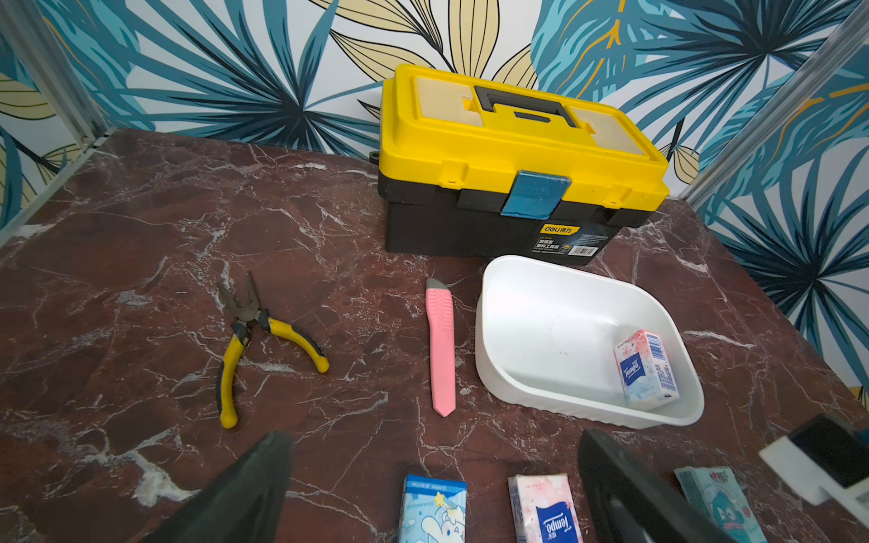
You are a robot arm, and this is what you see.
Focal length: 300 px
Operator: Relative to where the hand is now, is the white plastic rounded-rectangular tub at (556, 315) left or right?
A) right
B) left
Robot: A
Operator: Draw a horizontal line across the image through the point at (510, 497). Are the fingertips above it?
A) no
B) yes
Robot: B
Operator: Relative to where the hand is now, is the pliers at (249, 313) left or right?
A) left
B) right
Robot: A
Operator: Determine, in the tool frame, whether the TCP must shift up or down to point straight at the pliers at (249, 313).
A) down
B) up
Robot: A
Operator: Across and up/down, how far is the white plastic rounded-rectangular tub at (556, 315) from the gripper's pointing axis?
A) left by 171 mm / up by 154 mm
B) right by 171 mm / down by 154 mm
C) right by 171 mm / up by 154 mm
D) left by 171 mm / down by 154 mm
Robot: B
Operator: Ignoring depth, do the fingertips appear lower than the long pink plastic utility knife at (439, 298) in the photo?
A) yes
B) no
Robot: A
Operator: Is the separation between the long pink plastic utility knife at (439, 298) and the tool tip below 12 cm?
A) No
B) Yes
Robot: A
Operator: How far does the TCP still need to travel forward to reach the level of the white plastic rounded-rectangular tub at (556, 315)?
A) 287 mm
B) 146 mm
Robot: A
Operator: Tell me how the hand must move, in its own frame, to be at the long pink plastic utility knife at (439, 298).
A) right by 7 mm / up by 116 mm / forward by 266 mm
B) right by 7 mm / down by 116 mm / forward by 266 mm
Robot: B
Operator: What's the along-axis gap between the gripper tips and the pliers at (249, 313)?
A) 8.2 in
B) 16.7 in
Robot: A
